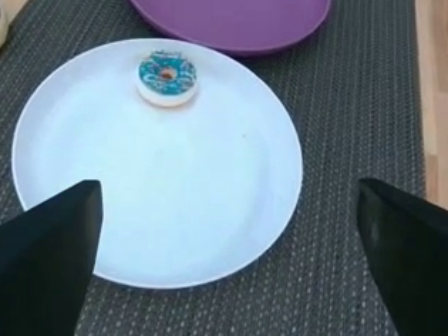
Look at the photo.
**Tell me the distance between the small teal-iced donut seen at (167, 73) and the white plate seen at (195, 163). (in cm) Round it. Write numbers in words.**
Seven centimetres

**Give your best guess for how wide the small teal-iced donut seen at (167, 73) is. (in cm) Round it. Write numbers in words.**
Four centimetres

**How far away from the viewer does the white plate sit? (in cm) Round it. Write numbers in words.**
Thirty-three centimetres

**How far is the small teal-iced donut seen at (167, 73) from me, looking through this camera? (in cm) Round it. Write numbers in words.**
Thirty-six centimetres

